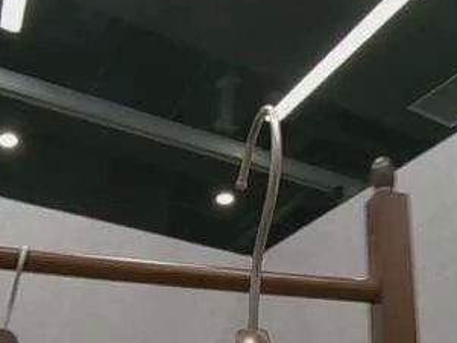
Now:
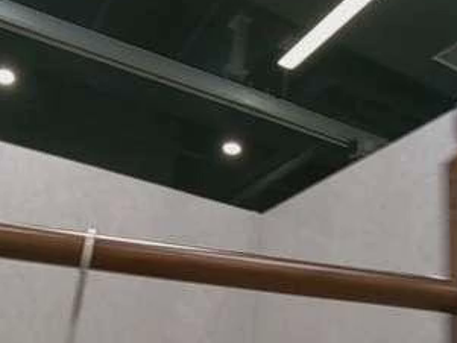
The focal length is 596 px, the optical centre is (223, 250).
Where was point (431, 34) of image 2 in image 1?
[405, 86]
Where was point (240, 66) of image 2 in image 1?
[229, 122]
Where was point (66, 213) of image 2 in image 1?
hidden
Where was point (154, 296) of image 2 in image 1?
[157, 338]
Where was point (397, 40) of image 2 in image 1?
[373, 93]
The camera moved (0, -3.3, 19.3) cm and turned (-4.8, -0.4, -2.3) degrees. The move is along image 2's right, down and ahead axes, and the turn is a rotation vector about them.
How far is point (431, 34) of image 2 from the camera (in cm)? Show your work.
In image 1: (405, 86)
Lens distortion: small
With the camera's turn undone = (405, 86) rotated by (4.8, 0.4, 2.3) degrees = (422, 38)
Shift in x = 422 - 431 = -9 px, too small to triangulate
Depth ≈ 402.1 cm
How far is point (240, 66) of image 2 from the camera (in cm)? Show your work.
In image 1: (229, 122)
Lens distortion: small
With the camera's turn undone = (229, 122) rotated by (4.8, 0.4, 2.3) degrees = (240, 69)
Shift in y = 69 - 66 = 3 px, too small to triangulate
Depth ≈ 387.6 cm
